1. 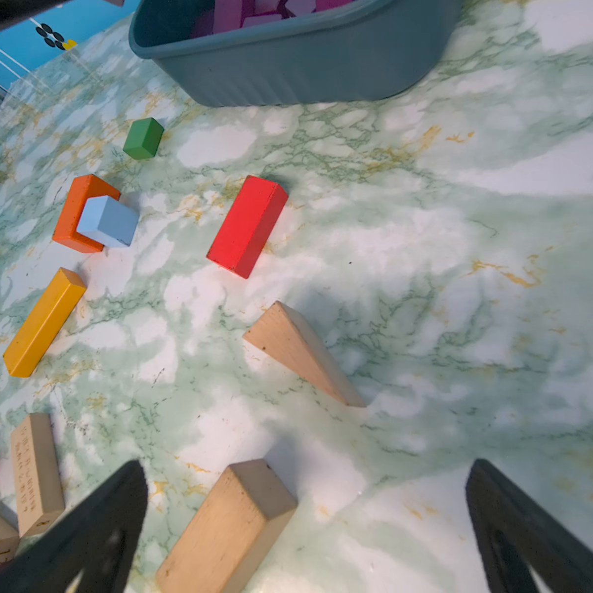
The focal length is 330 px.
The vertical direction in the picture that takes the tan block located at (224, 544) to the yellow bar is up.
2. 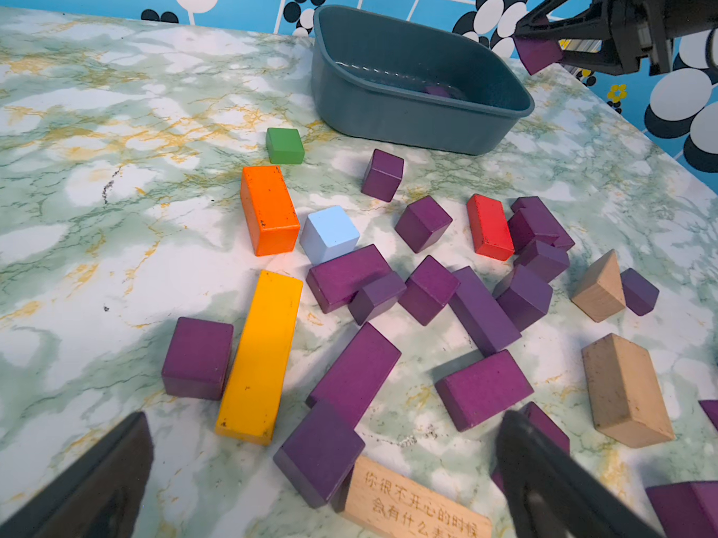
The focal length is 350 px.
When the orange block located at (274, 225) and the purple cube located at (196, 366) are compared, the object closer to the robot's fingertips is the purple cube.
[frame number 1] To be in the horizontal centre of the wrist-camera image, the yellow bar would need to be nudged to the right.
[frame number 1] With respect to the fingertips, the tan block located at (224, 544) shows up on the left side of the frame.
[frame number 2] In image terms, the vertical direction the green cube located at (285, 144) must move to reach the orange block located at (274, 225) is down.
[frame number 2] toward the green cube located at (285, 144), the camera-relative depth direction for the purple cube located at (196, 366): farther
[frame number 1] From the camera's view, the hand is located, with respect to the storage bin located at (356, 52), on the left.
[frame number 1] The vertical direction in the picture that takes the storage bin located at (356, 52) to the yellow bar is down.
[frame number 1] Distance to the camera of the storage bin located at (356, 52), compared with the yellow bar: closer.
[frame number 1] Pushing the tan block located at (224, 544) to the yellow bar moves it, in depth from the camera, farther
